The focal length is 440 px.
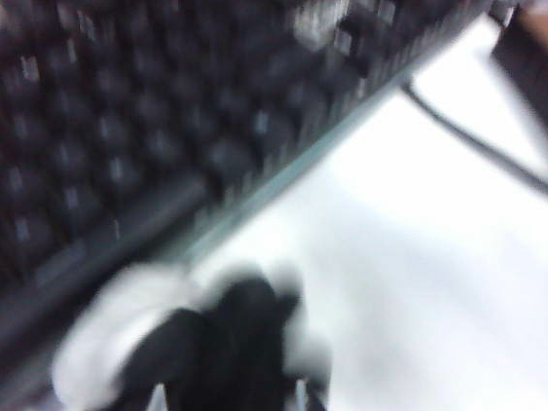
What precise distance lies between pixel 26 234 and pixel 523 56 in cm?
29.3

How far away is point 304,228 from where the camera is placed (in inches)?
8.18

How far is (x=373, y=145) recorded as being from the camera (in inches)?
9.62

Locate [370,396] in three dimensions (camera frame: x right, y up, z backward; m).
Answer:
(0.037, -0.073, -0.168)

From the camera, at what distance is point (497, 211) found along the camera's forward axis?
22.8 centimetres

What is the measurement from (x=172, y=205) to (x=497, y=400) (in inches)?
5.79

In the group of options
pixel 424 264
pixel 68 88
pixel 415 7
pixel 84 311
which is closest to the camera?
pixel 84 311

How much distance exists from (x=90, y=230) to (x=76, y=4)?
119 mm

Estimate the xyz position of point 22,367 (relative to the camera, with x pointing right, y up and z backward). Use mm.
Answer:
(-80, -51, -140)

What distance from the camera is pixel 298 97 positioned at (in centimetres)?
20.0

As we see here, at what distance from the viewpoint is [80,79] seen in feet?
0.605

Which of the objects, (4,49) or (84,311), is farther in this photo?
(4,49)

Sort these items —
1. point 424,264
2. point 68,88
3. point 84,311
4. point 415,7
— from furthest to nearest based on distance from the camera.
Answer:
1. point 415,7
2. point 424,264
3. point 68,88
4. point 84,311

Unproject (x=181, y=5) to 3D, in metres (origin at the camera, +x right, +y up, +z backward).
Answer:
(-0.045, 0.097, -0.216)

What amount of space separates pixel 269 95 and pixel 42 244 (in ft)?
0.360

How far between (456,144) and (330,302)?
0.127 meters

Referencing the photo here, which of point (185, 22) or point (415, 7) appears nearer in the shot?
point (185, 22)

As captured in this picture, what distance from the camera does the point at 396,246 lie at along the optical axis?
0.685ft

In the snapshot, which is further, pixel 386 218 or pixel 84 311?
pixel 386 218

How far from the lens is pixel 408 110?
264 mm

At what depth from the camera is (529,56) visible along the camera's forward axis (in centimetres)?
27.7

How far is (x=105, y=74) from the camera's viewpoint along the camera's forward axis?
0.614 feet

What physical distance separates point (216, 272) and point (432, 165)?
13.3cm
